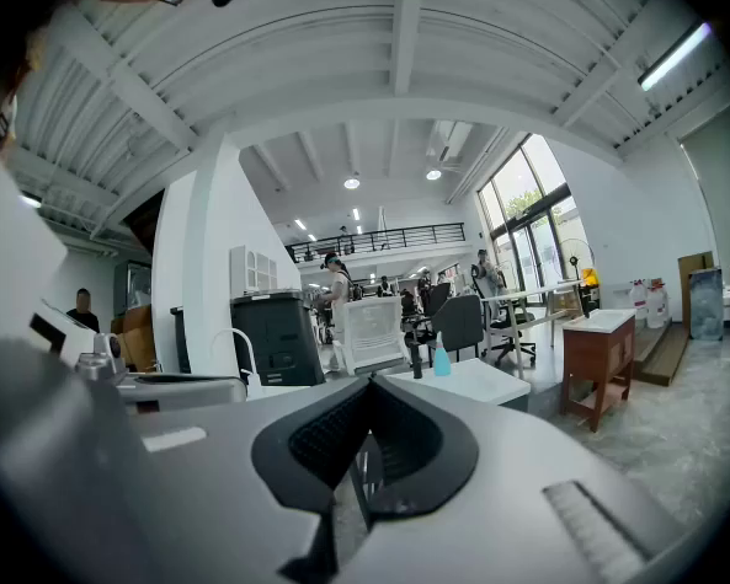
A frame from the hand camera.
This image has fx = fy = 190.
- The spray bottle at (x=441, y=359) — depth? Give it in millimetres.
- 802 millimetres
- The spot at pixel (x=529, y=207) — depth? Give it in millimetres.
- 3248 millimetres
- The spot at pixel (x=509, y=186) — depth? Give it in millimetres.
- 3731 millimetres
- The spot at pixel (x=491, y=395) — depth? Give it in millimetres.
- 511 millimetres
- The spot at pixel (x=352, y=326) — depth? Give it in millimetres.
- 1273 millimetres
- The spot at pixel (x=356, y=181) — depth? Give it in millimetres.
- 5383 millimetres
